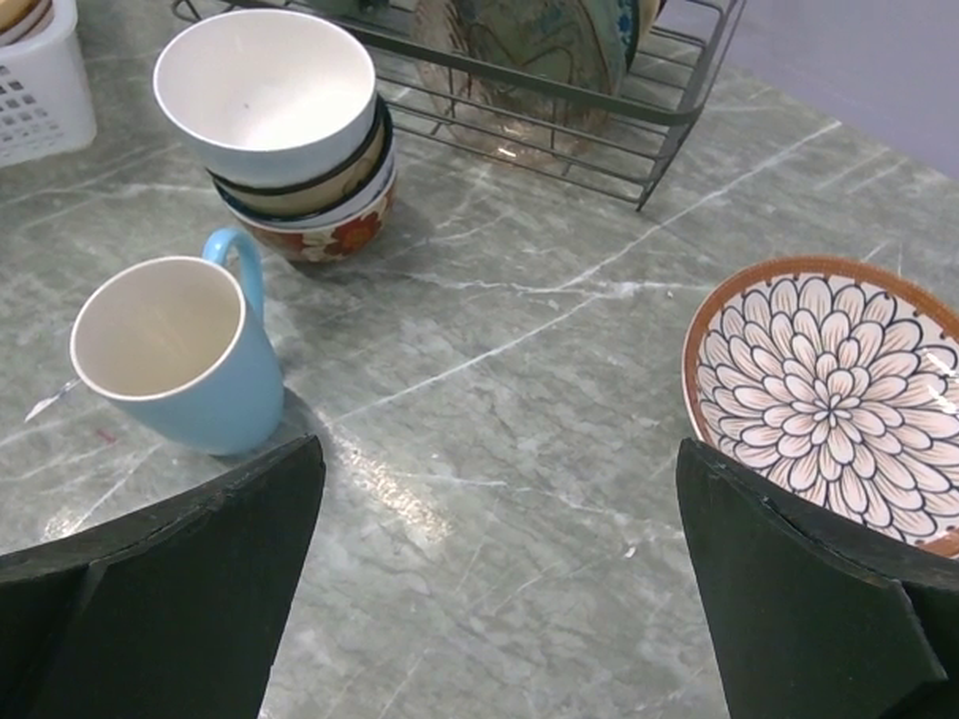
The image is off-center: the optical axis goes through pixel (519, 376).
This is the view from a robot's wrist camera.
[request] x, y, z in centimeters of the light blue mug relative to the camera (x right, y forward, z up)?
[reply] (-19.7, 34.9, 2.0)
